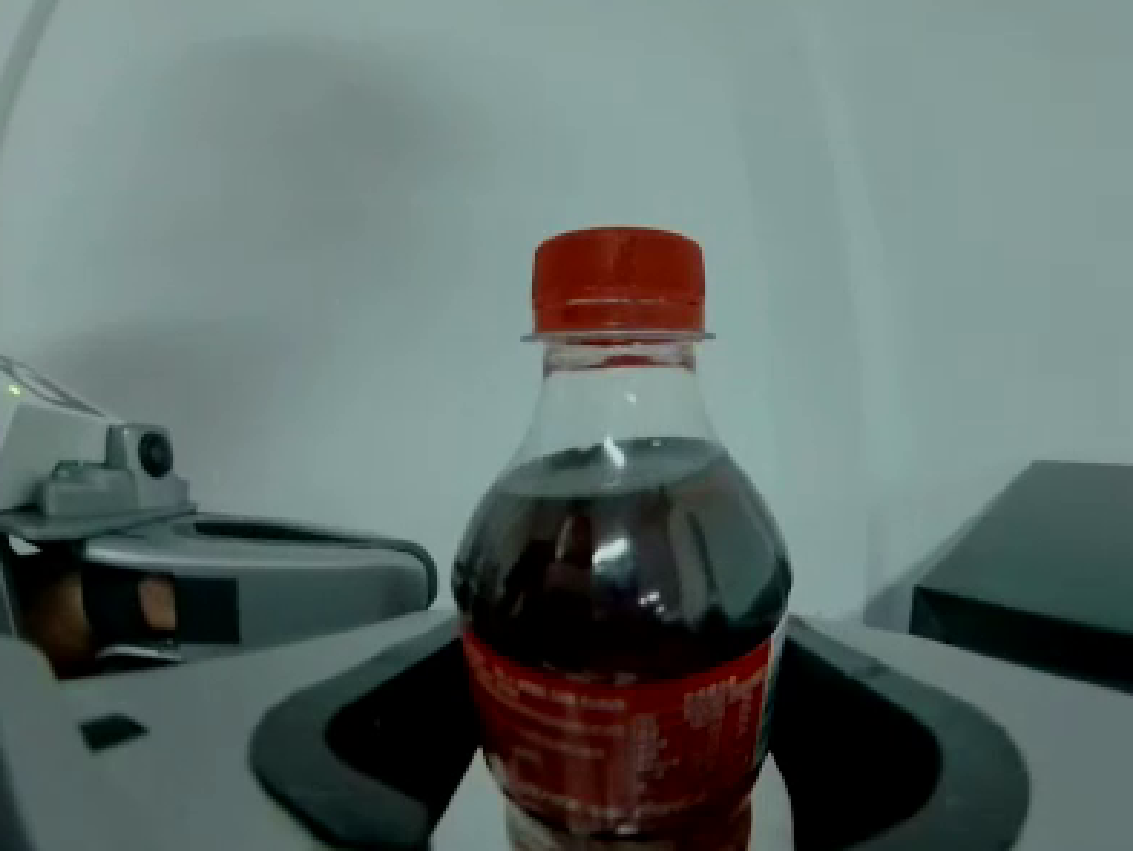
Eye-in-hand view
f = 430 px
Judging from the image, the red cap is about 1.1 inches long.
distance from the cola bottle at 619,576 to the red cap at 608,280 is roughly 1.6 inches
